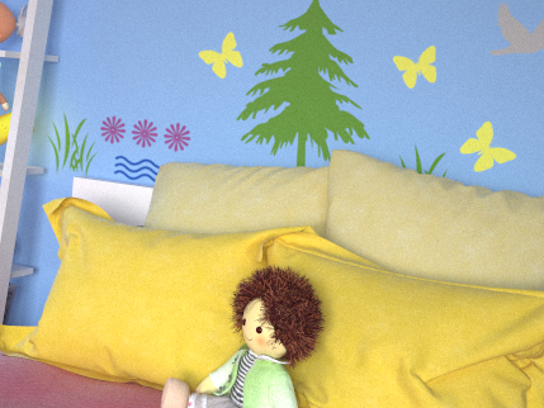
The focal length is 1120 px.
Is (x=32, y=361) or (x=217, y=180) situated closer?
(x=32, y=361)

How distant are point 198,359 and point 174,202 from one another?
0.56 m

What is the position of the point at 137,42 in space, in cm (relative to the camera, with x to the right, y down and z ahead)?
(-36, -43, 299)

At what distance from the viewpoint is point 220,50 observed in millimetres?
2902

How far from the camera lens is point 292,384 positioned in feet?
6.59

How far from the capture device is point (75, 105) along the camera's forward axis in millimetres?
3066

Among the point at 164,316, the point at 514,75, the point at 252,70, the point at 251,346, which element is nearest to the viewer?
the point at 251,346

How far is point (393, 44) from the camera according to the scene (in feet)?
8.99

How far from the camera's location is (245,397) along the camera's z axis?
202cm

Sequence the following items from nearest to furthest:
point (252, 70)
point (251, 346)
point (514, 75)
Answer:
point (251, 346), point (514, 75), point (252, 70)

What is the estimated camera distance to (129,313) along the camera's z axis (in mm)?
2246

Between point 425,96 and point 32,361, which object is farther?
point 425,96

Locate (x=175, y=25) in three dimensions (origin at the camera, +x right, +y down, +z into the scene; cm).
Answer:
(-25, -46, 294)

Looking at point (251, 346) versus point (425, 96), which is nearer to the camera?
point (251, 346)

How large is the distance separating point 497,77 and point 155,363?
3.45 feet

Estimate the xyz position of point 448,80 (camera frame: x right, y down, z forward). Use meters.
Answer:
(0.40, -0.28, 2.70)

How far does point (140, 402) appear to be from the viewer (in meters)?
2.13

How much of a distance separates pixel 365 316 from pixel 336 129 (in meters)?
0.81

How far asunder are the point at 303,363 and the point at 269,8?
1.06 m

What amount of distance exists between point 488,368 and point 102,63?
4.78ft

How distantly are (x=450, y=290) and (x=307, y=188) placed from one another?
1.82ft

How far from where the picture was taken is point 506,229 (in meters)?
2.38

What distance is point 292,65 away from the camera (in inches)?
112
